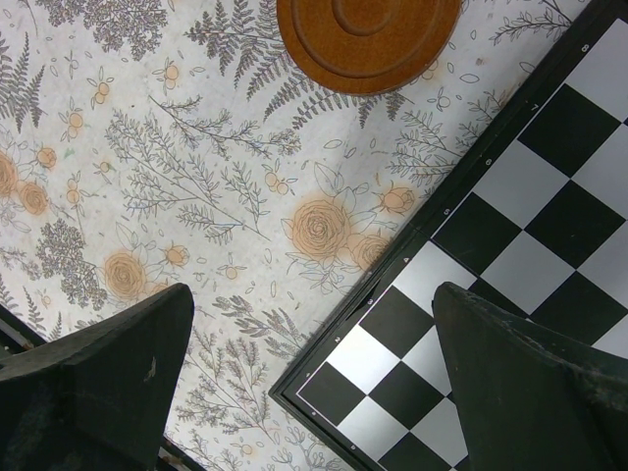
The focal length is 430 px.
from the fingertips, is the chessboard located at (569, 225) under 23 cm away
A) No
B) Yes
B

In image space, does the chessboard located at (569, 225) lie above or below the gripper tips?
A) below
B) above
B

